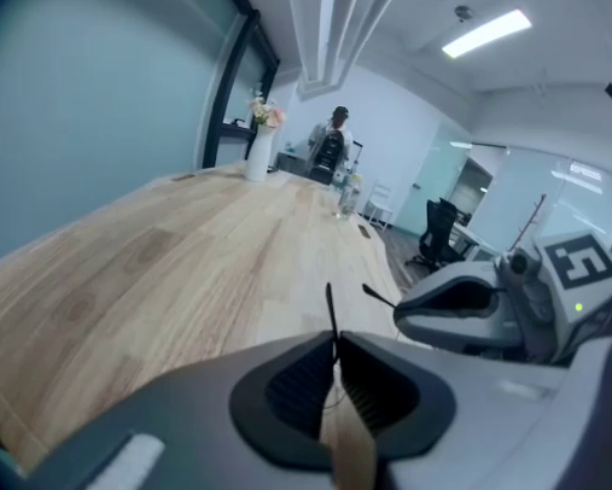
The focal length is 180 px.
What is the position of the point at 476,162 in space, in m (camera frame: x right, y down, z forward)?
(3.939, -2.019, 2.944)

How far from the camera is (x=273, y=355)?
0.074 metres

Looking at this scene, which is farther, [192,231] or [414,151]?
[414,151]

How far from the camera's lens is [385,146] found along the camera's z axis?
3.273 metres

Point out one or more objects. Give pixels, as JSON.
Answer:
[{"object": "glasses", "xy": [328, 310]}, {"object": "wooden table", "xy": [162, 266]}]

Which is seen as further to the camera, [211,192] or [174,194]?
[211,192]

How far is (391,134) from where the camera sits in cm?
314.1

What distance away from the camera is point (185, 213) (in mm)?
423

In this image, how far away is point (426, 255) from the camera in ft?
7.559

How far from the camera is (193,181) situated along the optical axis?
63.1 centimetres

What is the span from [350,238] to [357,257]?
0.117 m

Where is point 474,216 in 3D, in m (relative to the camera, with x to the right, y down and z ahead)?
(3.305, -0.581, 2.648)

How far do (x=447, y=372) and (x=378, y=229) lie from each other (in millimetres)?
4070

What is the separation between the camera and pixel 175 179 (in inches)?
24.10

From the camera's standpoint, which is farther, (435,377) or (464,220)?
(464,220)

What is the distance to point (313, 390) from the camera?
0.253 feet

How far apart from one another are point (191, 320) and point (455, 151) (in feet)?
17.013

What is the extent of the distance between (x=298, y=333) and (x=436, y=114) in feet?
15.820
